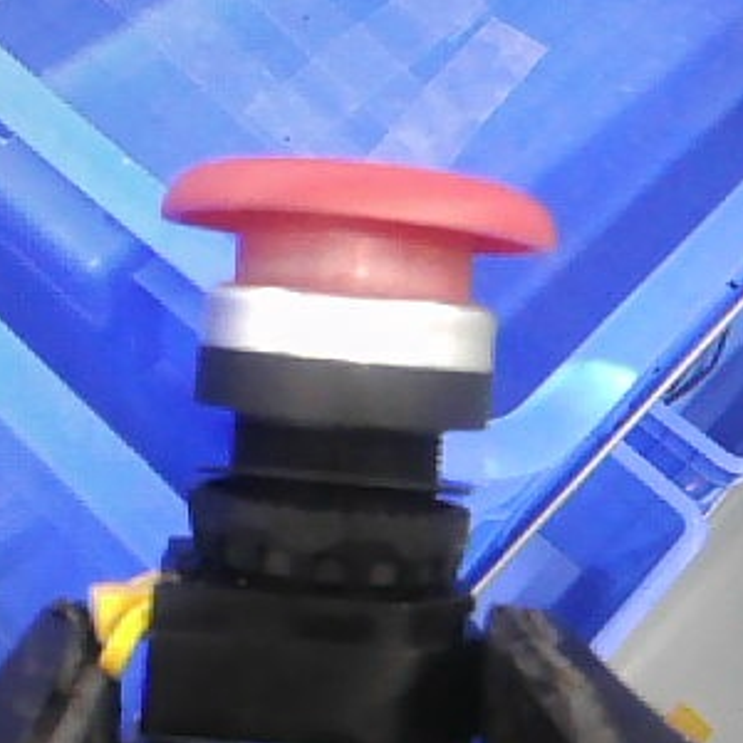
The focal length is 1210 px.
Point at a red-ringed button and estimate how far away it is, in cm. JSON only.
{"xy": [357, 229], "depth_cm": 11.5}
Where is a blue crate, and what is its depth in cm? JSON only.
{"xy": [655, 50], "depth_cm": 55.7}
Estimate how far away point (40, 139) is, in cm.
28.6
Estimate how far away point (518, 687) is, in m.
0.11
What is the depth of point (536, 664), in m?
0.11
